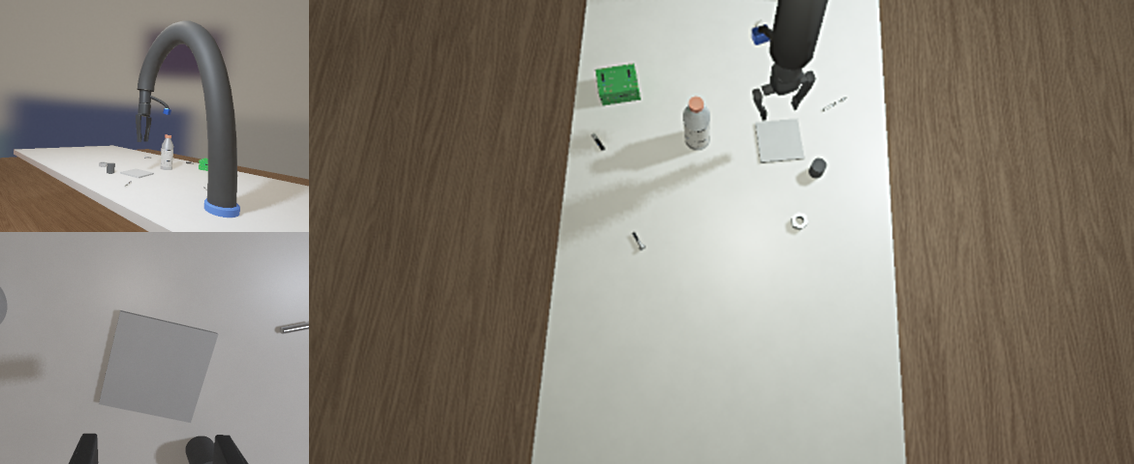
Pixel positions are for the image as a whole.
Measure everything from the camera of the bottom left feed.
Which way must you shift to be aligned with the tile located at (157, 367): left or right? right
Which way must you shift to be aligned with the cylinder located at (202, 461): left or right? right
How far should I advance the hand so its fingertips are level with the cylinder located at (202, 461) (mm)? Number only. 97
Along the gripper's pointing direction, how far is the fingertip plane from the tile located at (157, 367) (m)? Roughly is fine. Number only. 0.13
